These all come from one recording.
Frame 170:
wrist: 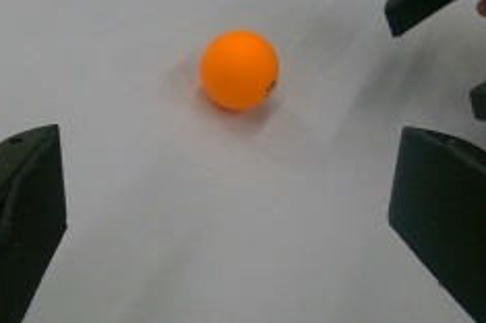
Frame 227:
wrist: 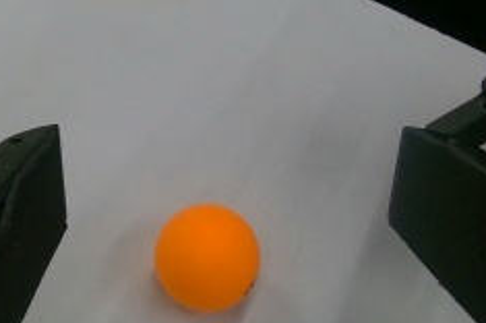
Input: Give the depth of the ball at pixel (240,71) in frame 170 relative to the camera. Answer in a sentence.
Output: Seen from the camera, the ball at pixel (240,71) in frame 170 lies at a depth of 8.5 inches.
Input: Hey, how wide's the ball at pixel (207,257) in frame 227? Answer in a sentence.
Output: The true width of the ball at pixel (207,257) in frame 227 is 1.5 inches.
